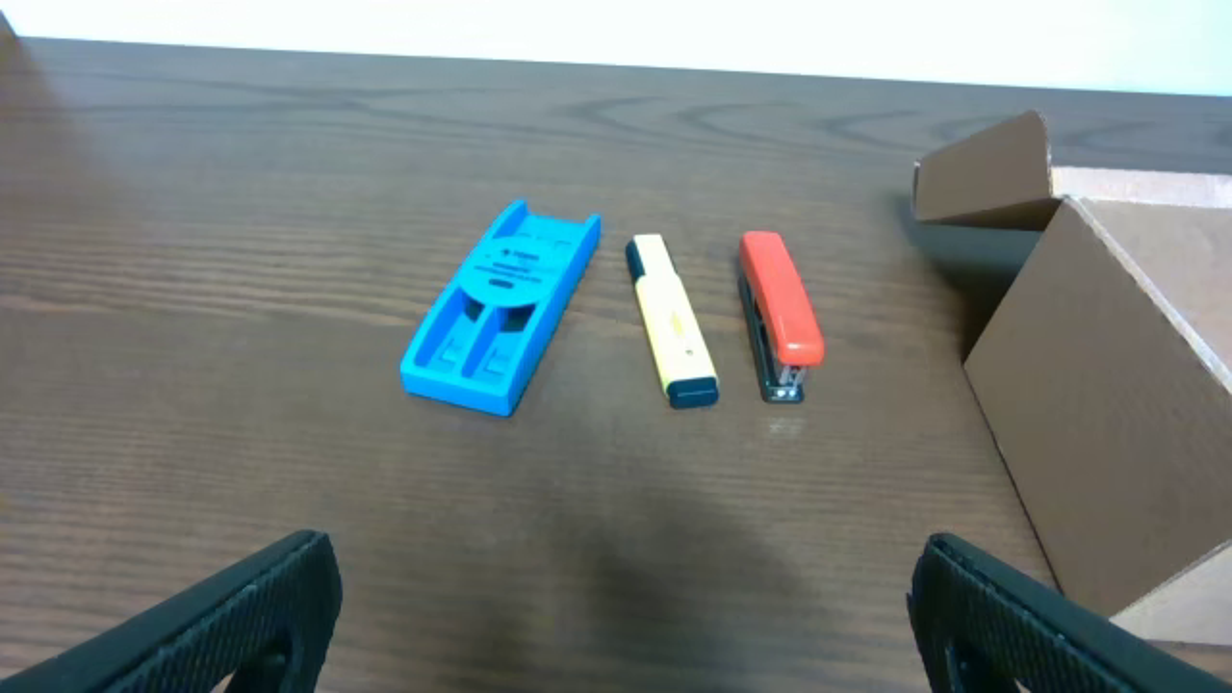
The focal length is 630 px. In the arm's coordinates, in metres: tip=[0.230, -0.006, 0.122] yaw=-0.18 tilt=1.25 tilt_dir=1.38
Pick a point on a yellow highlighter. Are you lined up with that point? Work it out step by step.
Yellow highlighter: pixel (674, 333)
Going straight down, the gripper lands: below the picture
Error right in the picture ≈ 0.032 m
Error up in the picture ≈ 0.178 m
Picture right, in the arm's axes = (cos(yaw), sin(yaw)) = (cos(-0.18), sin(-0.18)) = (0.984, -0.179)
Picture up, in the arm's axes = (-sin(yaw), cos(yaw)) = (0.179, 0.984)
Move = error right * picture right + error up * picture up = 0.032 * (0.984, -0.179) + 0.178 * (0.179, 0.984) = (0.063, 0.169) m
Goal = tip + move = (0.230, -0.006) + (0.063, 0.169) = (0.293, 0.163) m
Distance to move = sqrt(0.063^2 + 0.169^2) = 0.180 m
Lined up (within 0.02 m)? 0.180 >= 0.02, so no
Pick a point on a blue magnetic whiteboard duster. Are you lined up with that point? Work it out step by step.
Blue magnetic whiteboard duster: pixel (497, 308)
Going straight down, the gripper lands: below the picture
Error right in the picture ≈ -0.053 m
Error up in the picture ≈ 0.180 m
Picture right, in the arm's axes = (cos(yaw), sin(yaw)) = (cos(-0.18), sin(-0.18)) = (0.984, -0.179)
Picture up, in the arm's axes = (-sin(yaw), cos(yaw)) = (0.179, 0.984)
Move = error right * picture right + error up * picture up = -0.053 * (0.984, -0.179) + 0.180 * (0.179, 0.984) = (-0.020, 0.187) m
Goal = tip + move = (0.230, -0.006) + (-0.020, 0.187) = (0.210, 0.181) m
Distance to move = sqrt((-0.020)^2 + 0.187^2) = 0.188 m
Lined up (within 0.02 m)? 0.188 >= 0.02, so no
